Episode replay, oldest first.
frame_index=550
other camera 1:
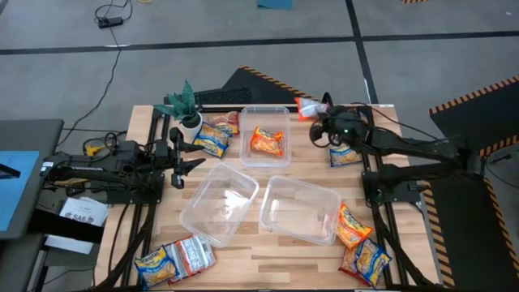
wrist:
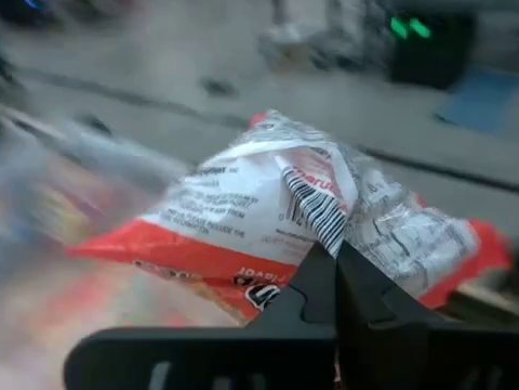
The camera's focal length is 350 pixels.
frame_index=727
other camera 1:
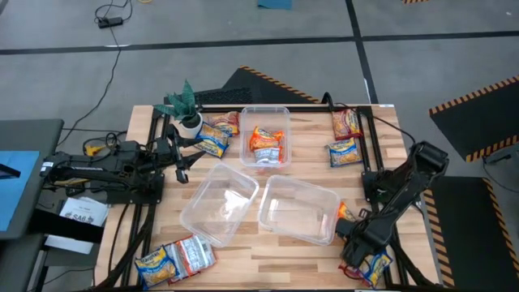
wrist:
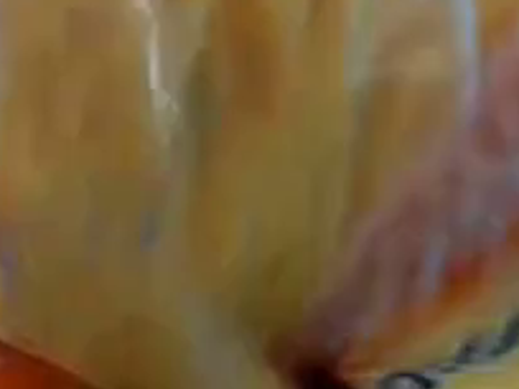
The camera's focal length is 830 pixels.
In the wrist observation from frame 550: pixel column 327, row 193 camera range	10.9 cm.
